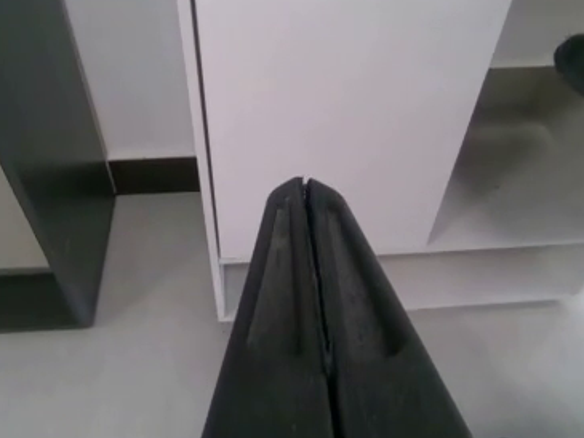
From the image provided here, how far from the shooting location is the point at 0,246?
53.2 cm

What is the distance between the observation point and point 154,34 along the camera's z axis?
0.655 m

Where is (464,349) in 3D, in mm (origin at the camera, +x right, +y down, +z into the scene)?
(221, 168, 683)

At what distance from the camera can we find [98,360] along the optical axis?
63.9 centimetres

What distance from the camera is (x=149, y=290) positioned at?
28.00 inches

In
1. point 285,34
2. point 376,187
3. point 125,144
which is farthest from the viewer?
point 125,144

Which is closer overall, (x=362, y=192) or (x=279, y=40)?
(x=279, y=40)

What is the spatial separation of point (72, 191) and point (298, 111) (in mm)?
329

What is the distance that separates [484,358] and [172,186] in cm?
51.8

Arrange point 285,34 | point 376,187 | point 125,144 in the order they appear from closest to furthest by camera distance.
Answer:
1. point 285,34
2. point 376,187
3. point 125,144

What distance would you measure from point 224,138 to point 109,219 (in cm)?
39.6

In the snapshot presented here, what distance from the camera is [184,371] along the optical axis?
636mm

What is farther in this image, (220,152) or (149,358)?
(149,358)

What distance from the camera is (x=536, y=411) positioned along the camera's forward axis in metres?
0.634

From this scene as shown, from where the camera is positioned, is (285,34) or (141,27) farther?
(141,27)

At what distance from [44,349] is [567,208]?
2.225ft

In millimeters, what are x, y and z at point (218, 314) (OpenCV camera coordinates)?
(-94, 121, 664)

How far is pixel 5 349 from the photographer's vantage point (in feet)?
2.098

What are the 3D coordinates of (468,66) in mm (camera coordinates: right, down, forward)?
(144, -125, 436)

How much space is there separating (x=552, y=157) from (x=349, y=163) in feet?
1.206

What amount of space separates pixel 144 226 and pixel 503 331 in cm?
52.4

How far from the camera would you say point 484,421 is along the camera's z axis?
2.043 ft

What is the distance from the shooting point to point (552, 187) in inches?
26.93
